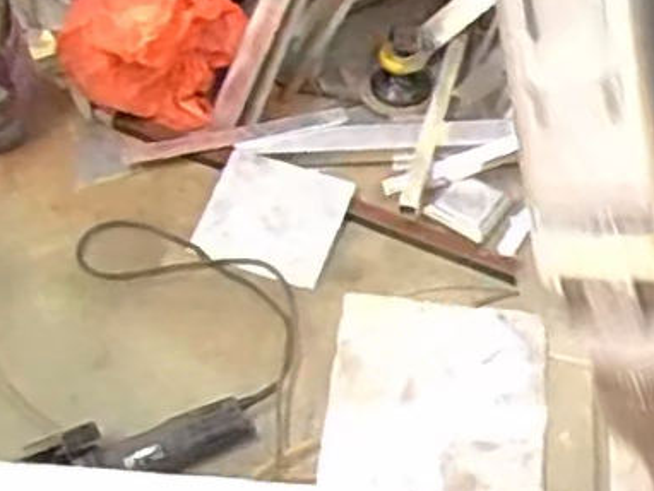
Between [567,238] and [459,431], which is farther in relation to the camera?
[459,431]

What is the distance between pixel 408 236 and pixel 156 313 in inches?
14.15

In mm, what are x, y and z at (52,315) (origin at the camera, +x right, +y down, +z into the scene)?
(-356, 91, 1404)

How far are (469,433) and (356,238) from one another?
1.009 metres

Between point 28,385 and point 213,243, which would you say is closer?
point 28,385

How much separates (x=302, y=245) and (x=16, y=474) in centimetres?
98.7

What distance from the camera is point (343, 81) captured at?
5.443 ft

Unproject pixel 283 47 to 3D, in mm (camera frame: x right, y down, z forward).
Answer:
(-65, -296, 1563)

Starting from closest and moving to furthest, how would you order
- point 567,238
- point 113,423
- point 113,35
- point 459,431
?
point 567,238, point 459,431, point 113,423, point 113,35

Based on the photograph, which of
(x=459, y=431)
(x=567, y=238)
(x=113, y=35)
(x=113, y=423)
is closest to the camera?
(x=567, y=238)

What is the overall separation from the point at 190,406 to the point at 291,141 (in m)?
0.446

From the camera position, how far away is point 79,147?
5.177 ft

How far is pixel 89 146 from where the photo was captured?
1578 mm

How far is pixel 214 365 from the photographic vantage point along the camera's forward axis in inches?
52.61

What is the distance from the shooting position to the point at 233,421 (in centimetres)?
129.2

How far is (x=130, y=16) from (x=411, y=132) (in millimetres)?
430

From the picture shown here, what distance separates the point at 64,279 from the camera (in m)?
1.457

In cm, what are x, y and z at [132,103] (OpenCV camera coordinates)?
(-27.9, -20.5, 153.6)

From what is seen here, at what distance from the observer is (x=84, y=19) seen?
4.877 ft

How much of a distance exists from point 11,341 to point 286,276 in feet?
1.196

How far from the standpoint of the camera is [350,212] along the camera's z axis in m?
1.493

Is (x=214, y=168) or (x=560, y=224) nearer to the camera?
(x=560, y=224)

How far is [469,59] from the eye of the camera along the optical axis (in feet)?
5.305
